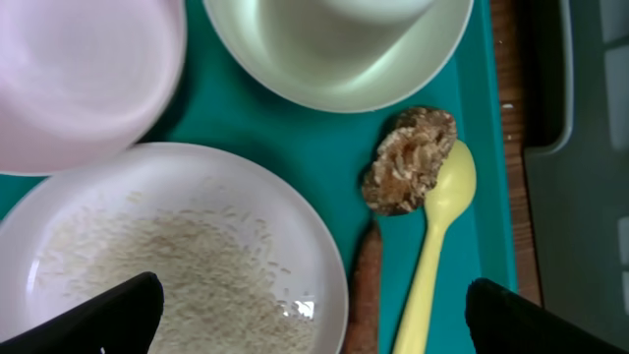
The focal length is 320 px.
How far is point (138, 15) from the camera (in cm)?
15.9
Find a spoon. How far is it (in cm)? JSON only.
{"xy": [448, 198], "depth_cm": 19.4}
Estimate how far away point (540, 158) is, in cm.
20.0
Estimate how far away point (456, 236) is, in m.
0.211
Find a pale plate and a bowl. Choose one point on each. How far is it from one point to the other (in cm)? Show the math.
Pale plate: at (167, 176), depth ≈ 17.0 cm
Bowl: at (307, 29), depth ≈ 11.3 cm
Difference in the image plane ≈ 9.2 cm
Depth difference = 17.0 - 11.3 = 5.7 cm
Total distance = sqrt(difference in the image plane^2 + depth difference^2) = sqrt(9.2^2 + 5.7^2) = 10.8 cm
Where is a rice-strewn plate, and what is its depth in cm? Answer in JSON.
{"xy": [178, 211], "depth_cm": 17.8}
